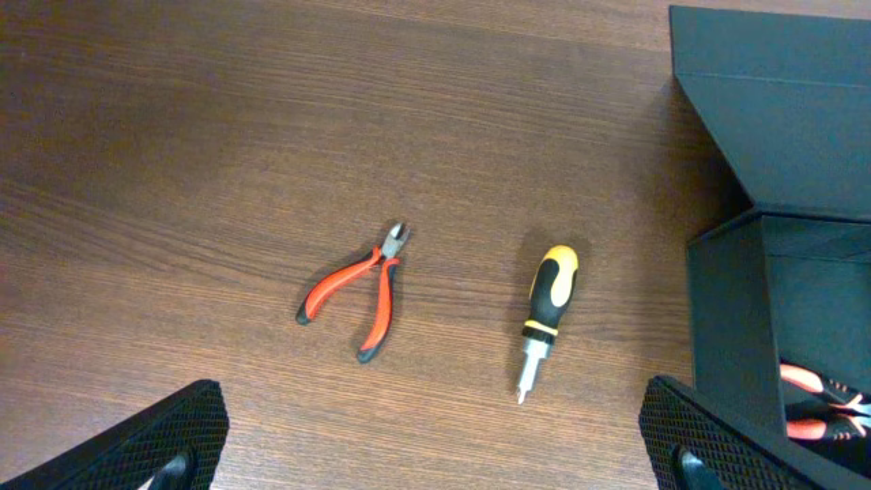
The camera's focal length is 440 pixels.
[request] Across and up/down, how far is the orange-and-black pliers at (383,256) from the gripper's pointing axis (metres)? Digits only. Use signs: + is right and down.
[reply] -0.041, 0.088
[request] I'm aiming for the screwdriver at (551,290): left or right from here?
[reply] right
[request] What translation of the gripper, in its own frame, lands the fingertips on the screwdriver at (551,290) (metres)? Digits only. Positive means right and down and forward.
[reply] 0.085, 0.099, 0.204
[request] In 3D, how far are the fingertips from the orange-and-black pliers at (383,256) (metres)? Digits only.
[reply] 0.256
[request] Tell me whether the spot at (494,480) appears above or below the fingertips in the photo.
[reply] below
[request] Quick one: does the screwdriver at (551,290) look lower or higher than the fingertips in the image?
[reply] higher
